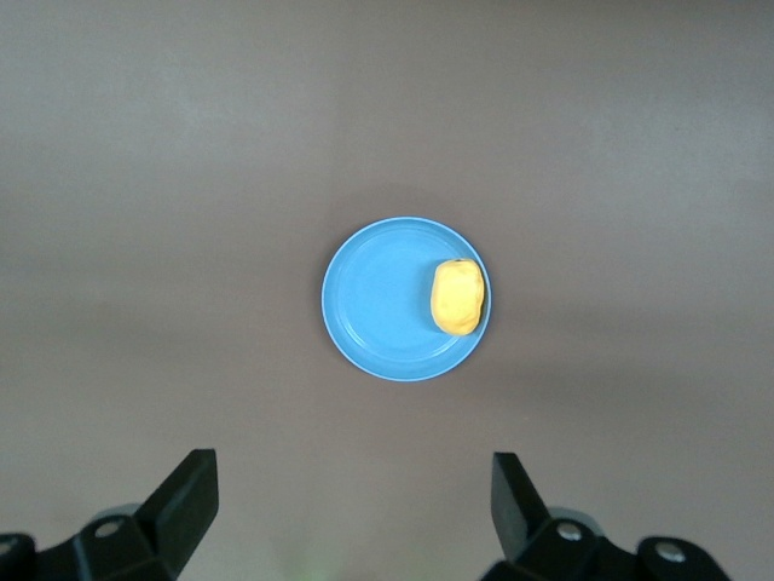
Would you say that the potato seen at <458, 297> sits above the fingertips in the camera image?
Yes.
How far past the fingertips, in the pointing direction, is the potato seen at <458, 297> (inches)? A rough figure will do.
That'd be 14 in.
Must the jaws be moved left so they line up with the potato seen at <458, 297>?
No
